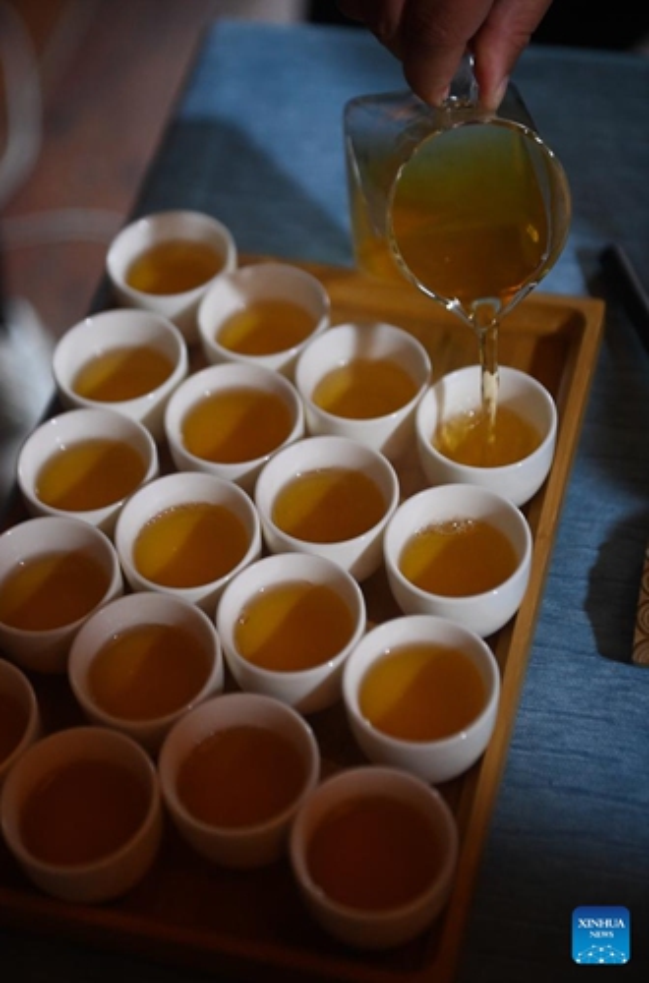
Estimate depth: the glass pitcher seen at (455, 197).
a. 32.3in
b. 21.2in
a

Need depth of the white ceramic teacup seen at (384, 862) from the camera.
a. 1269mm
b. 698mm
b

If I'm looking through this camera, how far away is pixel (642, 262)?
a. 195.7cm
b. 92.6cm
b

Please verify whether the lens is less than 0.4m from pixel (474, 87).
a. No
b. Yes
a

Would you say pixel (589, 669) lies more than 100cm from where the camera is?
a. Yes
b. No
b

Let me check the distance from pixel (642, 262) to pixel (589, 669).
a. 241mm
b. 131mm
a

